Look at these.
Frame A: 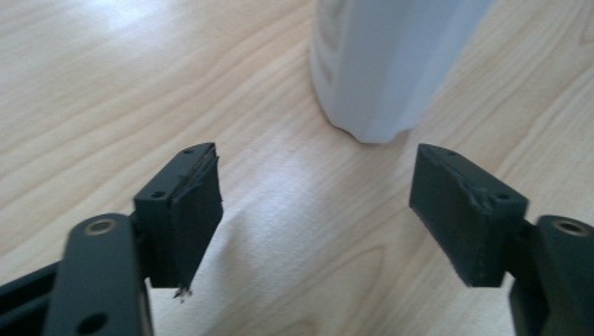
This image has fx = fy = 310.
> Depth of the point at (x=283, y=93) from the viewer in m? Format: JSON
{"answer_m": 0.156}
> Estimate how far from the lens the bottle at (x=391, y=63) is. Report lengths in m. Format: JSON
{"answer_m": 0.105}
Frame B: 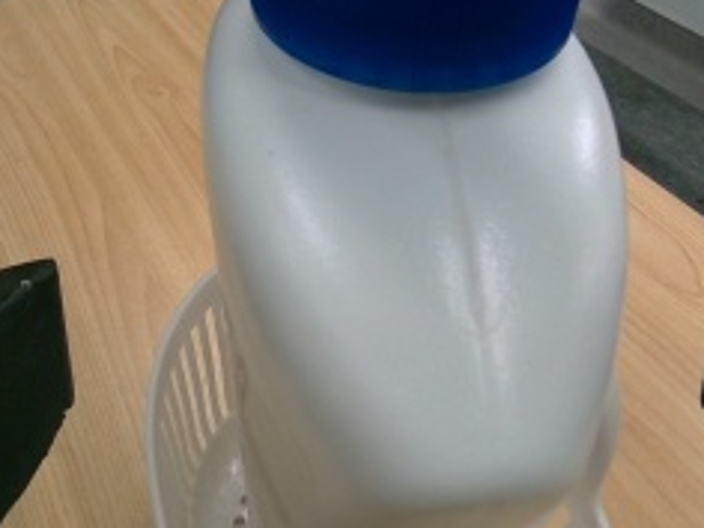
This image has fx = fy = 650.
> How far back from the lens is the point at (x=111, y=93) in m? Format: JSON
{"answer_m": 0.391}
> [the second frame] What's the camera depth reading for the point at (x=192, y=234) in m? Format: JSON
{"answer_m": 0.324}
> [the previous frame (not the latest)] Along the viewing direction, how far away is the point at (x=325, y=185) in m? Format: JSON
{"answer_m": 0.135}
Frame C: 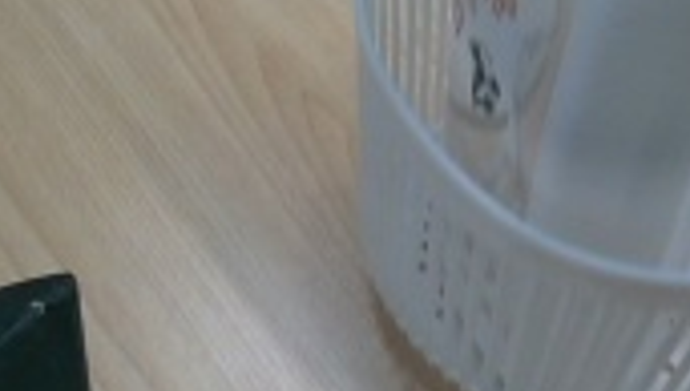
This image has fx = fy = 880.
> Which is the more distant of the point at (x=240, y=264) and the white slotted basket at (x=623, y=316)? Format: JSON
{"answer": "point at (x=240, y=264)"}
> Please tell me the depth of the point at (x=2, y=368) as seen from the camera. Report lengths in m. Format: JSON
{"answer_m": 0.075}
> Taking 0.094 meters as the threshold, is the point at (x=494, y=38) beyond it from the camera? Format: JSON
{"answer": true}
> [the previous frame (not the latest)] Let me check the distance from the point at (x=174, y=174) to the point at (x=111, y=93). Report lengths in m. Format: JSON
{"answer_m": 0.086}
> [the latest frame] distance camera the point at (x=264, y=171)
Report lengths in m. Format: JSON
{"answer_m": 0.302}
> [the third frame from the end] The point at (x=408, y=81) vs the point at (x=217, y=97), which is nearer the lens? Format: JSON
{"answer": "point at (x=408, y=81)"}
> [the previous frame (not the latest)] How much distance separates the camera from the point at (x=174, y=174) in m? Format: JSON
{"answer_m": 0.351}
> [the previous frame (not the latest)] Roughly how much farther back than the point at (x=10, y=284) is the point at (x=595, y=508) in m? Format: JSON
{"answer_m": 0.079}
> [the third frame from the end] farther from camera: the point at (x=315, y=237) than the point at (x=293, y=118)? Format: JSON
{"answer": false}
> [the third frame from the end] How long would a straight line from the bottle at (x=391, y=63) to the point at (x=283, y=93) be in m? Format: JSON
{"answer_m": 0.065}
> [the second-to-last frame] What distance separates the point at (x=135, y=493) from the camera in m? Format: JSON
{"answer_m": 0.243}
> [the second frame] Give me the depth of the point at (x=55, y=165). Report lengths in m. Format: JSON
{"answer_m": 0.350}
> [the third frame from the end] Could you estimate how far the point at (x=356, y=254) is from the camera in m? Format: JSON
{"answer_m": 0.123}
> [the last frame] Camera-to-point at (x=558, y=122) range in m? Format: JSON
{"answer_m": 0.164}
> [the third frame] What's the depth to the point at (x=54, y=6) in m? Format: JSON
{"answer_m": 0.367}
